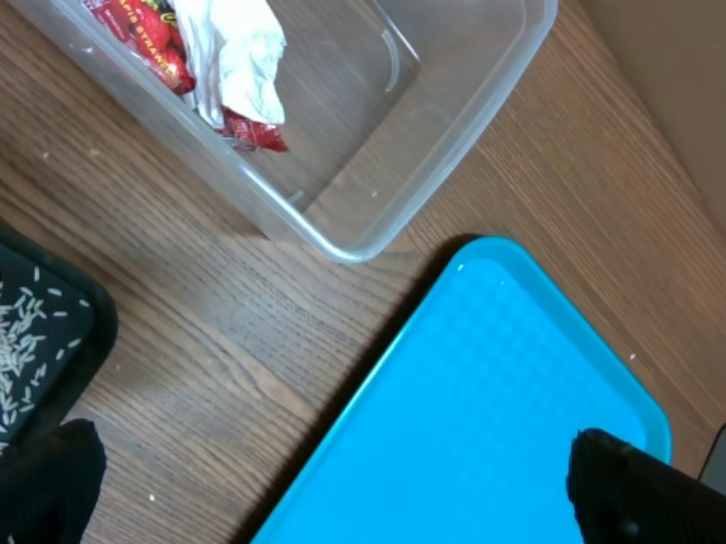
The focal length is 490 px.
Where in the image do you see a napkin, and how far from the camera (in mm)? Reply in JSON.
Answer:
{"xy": [238, 62], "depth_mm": 224}

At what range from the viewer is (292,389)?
291mm

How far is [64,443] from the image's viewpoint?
80 mm

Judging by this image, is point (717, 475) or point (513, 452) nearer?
point (513, 452)

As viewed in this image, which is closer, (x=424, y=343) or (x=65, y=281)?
(x=65, y=281)

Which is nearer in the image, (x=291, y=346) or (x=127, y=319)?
(x=127, y=319)

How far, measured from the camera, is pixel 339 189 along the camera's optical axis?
30.3cm

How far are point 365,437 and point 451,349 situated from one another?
3.33 inches

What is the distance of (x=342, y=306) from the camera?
30.5cm

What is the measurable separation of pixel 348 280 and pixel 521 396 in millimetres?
171

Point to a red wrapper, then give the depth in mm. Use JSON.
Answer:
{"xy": [147, 35], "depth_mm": 233}

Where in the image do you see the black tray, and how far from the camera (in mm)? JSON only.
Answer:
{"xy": [96, 324], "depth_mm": 236}

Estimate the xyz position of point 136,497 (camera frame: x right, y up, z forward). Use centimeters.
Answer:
(-11.9, -11.9, 25.1)

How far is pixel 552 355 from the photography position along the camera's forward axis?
39.1 centimetres

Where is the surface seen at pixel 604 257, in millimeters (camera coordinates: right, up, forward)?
(201, 12, 420)

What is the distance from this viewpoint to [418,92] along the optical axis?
32.2 centimetres

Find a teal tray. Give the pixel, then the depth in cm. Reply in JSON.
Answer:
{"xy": [502, 395], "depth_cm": 36.8}

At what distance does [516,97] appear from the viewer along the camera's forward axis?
1.213ft

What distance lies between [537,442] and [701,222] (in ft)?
0.912

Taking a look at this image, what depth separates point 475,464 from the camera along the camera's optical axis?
35.8cm

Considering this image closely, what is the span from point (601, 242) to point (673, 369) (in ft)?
0.516
